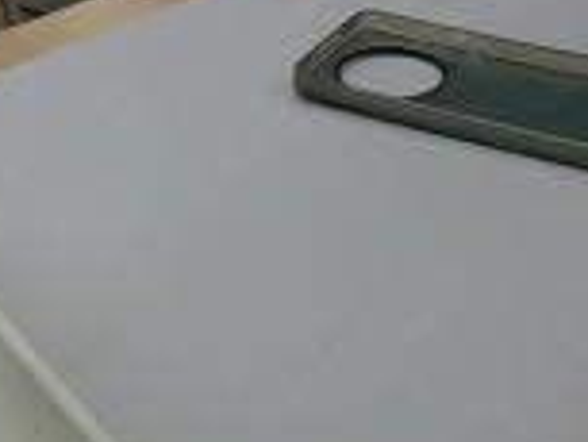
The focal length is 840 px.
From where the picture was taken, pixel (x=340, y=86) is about 40 cm away.
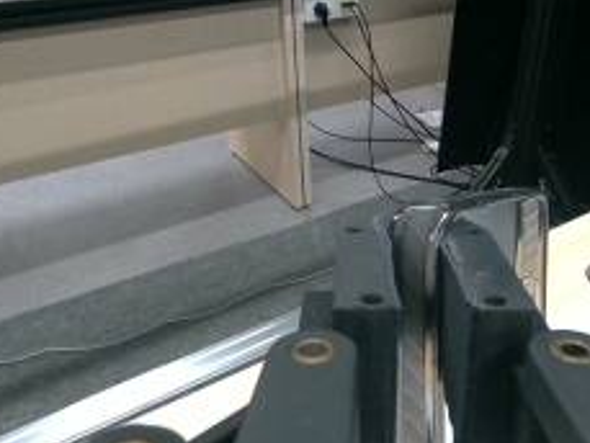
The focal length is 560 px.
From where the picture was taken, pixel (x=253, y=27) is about 151 cm away.
